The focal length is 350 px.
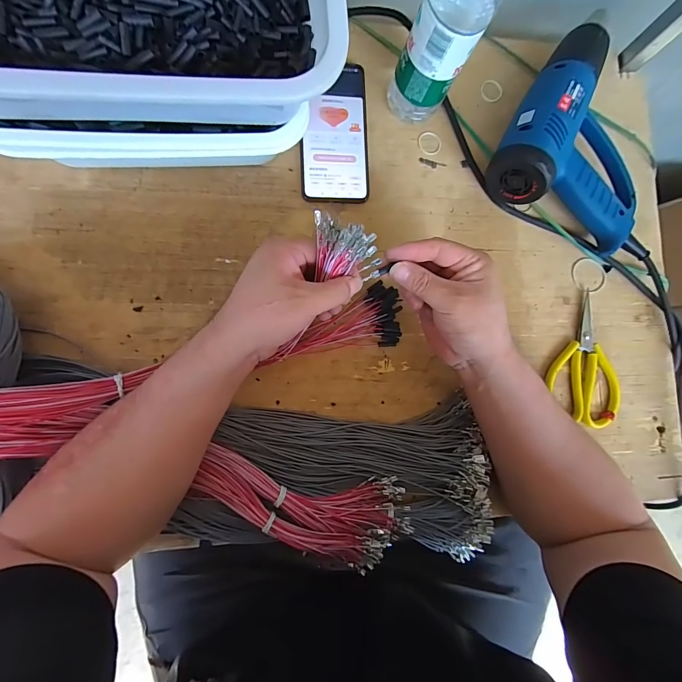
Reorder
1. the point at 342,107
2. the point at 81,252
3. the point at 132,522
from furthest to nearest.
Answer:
the point at 342,107 → the point at 81,252 → the point at 132,522

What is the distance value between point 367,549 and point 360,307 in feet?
0.82

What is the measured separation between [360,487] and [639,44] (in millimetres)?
648

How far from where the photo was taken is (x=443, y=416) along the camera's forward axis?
405 mm

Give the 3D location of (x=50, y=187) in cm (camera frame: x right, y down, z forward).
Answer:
(-29.8, -15.8, 36.3)

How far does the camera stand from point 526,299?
434mm

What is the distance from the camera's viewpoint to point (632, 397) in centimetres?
44.3

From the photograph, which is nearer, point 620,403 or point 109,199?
point 109,199

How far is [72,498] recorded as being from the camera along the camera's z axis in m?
0.26

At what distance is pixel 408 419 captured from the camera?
40.5 cm

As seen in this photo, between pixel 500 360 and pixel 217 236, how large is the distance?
0.32 m

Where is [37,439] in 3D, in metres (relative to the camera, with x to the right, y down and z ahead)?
(-0.255, 0.082, 0.296)

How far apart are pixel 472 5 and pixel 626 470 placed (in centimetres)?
52.9

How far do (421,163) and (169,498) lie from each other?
1.469 ft

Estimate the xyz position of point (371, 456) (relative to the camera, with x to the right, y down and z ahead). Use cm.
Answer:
(3.3, 12.3, 37.5)

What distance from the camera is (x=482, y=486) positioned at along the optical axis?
15.07 inches

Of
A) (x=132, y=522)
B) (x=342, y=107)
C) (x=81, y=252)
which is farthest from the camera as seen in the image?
(x=342, y=107)

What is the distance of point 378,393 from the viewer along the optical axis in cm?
40.2

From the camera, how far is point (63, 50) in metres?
0.24

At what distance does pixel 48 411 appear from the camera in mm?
298

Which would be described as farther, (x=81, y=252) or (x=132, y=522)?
(x=81, y=252)

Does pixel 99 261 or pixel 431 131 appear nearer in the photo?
pixel 99 261

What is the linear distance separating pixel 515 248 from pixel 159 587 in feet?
1.96
